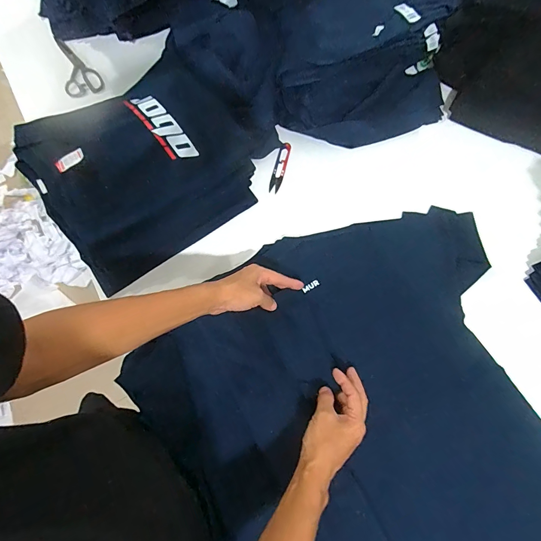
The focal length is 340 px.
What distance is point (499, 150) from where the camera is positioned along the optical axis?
694 millimetres

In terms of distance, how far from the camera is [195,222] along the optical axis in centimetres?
63.6

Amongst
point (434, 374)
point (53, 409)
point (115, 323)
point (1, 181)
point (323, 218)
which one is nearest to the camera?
point (115, 323)

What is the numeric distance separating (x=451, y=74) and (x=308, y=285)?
1.870 ft

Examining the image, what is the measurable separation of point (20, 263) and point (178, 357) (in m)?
1.477

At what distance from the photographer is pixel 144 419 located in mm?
540

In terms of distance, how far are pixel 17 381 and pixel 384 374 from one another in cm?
53.9

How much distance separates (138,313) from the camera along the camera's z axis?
0.431 meters

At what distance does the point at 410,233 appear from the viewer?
0.623m

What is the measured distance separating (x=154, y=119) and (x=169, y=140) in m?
0.050

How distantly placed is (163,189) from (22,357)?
0.342 m

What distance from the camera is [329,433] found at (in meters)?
0.451

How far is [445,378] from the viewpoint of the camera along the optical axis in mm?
590

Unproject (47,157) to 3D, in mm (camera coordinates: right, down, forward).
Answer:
(-370, -187, 562)

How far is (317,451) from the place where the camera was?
1.448ft

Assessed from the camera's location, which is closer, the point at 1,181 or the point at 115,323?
the point at 115,323

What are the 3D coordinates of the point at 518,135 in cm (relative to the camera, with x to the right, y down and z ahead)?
(50.1, -27.2, 68.2)

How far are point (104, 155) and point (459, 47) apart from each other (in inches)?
29.09

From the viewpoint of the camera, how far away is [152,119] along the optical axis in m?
0.588

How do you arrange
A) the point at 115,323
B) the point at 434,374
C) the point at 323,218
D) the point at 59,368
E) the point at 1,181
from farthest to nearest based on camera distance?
the point at 1,181 > the point at 323,218 > the point at 434,374 > the point at 115,323 > the point at 59,368

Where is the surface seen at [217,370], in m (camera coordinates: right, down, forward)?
(-0.092, 0.173, 0.585)

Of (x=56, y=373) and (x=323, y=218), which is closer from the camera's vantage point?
(x=56, y=373)

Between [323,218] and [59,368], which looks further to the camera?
[323,218]
